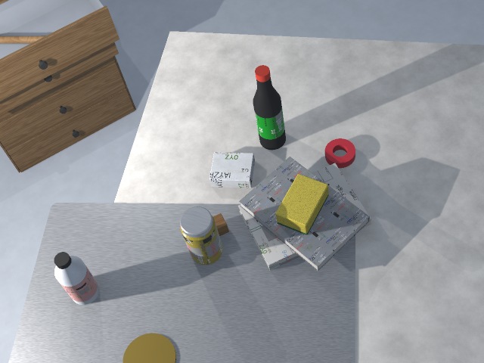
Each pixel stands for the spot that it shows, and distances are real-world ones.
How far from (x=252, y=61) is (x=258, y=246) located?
51.8 cm

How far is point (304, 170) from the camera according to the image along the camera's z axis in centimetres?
151.7

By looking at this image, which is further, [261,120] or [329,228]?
[261,120]

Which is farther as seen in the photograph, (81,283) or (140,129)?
(140,129)

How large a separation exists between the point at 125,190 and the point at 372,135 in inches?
22.23

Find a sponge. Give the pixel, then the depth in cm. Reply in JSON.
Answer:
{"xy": [302, 204], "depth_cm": 142.5}

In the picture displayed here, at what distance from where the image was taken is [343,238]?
1.416 m

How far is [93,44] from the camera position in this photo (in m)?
2.285

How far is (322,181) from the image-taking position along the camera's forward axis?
4.905 ft

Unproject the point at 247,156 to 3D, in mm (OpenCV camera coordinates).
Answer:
(12, -54, 1575)

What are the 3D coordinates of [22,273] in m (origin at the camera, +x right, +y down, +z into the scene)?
(-0.796, 0.333, 2.594)

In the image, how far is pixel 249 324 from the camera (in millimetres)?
1389

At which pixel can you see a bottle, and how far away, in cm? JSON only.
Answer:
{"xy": [76, 278], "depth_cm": 137.4}

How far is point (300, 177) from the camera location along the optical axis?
146.1cm

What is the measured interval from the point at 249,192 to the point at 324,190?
6.51 inches

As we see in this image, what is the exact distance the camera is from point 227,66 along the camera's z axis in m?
1.770

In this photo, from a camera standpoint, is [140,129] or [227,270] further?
[140,129]

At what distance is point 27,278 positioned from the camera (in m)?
2.579

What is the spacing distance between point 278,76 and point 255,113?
0.239 meters
